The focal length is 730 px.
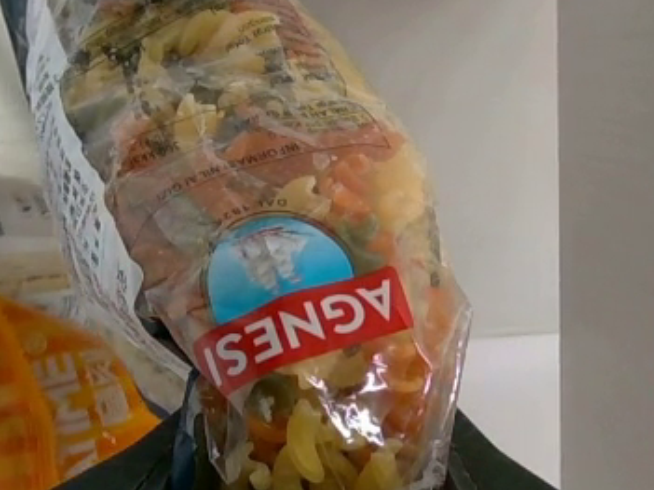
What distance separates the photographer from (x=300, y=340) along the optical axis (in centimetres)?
9.9

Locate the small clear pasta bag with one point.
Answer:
(271,312)

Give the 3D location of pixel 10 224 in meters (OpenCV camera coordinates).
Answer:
(-0.109, -0.007, 0.256)

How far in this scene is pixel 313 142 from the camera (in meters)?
0.112

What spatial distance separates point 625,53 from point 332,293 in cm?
27.4

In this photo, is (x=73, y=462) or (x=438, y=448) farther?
(x=73, y=462)

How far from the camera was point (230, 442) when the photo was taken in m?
0.100

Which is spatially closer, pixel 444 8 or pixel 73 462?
pixel 73 462

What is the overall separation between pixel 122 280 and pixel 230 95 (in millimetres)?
34

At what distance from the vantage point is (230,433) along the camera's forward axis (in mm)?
100

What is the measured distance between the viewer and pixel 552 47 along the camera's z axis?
19.20 inches

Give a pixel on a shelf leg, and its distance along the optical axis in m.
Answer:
[643, 181], 0.309 m

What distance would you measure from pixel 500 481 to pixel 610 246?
297 millimetres

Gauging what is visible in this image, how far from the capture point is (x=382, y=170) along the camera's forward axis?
4.38 inches

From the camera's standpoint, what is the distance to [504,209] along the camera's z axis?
1.918ft

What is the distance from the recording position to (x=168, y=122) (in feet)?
0.388

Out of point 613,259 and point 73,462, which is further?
point 613,259

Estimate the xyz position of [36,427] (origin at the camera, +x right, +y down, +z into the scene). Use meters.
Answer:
(-0.095, 0.060, 0.236)

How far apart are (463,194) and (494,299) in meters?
0.129
